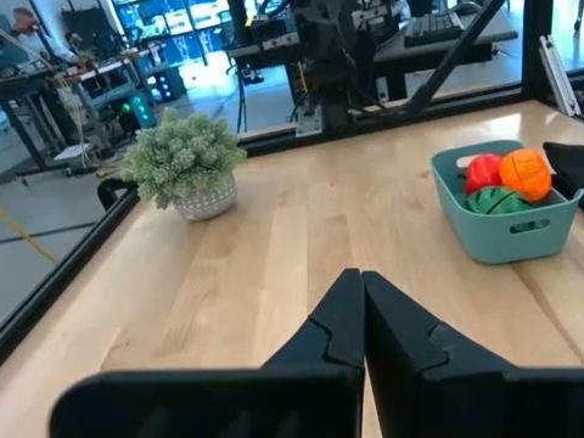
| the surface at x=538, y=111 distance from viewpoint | 62.8 centimetres. |
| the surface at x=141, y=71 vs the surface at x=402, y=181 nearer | The surface at x=402, y=181. |
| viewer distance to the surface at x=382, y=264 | 38.9 centimetres. |
